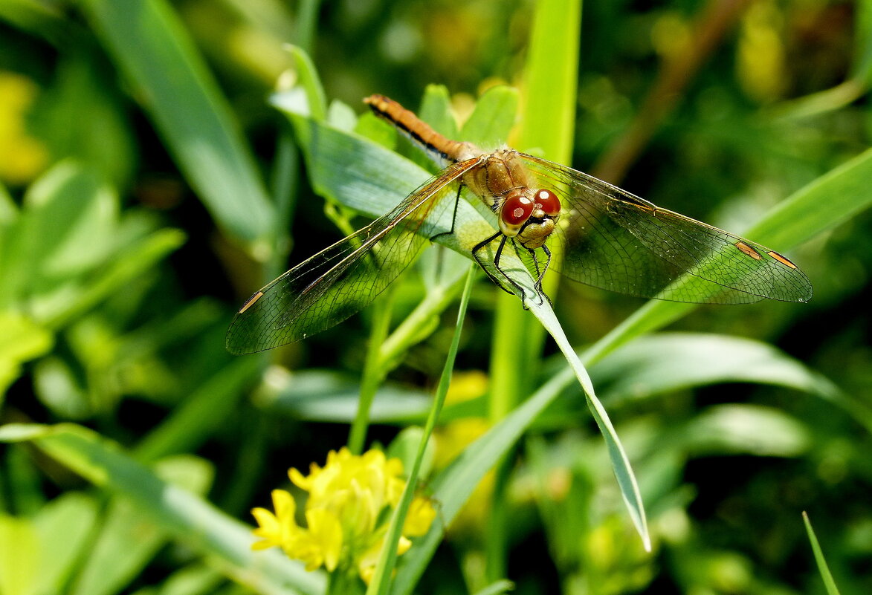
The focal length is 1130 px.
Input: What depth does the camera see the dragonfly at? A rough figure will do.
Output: 5 inches
